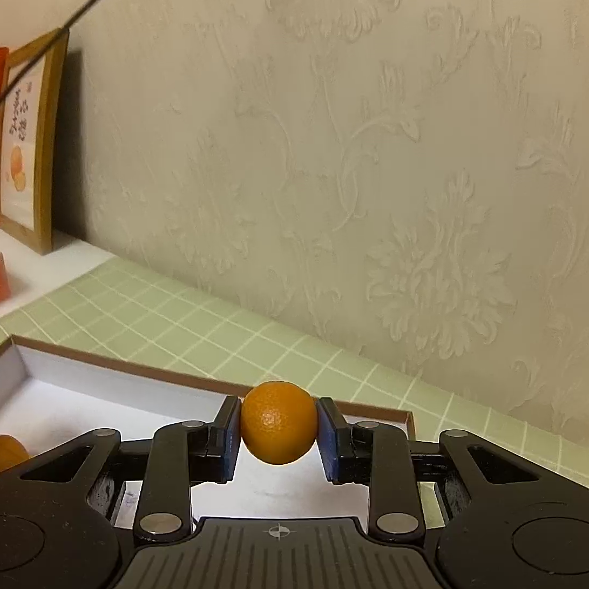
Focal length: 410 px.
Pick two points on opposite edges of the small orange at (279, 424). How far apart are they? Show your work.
Actual span: about 2.9 cm
Endpoints: (279, 380), (279, 465)
Span in the image = 465 - 380 = 85 px
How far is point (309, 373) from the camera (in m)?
0.351
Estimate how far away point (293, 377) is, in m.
0.345
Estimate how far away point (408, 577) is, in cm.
4.5
